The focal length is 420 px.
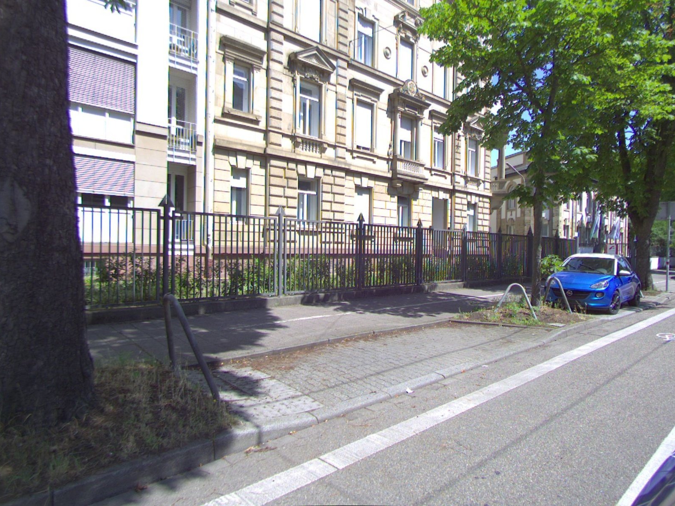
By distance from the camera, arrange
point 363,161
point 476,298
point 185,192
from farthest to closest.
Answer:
point 363,161 → point 185,192 → point 476,298

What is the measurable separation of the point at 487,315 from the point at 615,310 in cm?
436

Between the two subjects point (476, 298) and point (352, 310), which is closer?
point (352, 310)

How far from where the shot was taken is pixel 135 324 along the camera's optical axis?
7.05 metres

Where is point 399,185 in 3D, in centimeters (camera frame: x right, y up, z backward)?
(315, 327, -2106)

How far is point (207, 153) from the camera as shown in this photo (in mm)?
14446

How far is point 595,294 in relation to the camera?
1022cm

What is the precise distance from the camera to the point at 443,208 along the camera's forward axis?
24.4 metres

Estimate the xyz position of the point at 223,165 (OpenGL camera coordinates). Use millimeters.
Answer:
(-4033, 2975, -14911)

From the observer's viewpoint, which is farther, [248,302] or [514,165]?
[514,165]

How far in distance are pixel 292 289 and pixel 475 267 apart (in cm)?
761

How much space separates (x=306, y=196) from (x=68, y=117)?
1692 cm

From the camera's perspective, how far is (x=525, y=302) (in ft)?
30.5

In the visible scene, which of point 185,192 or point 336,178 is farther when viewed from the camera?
point 336,178

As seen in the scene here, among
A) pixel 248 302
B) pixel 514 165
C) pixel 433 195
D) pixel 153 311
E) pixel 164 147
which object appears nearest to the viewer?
pixel 153 311

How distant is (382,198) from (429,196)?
3.72 m

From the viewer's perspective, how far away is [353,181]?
19011 millimetres

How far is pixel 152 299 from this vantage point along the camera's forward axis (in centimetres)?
827

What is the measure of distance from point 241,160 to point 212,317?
870cm

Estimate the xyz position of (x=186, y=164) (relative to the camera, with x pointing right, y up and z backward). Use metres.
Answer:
(-5.18, 2.94, -14.50)

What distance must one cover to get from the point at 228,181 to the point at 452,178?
552 inches

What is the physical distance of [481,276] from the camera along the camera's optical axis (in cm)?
1533

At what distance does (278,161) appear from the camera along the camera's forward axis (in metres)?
16.2
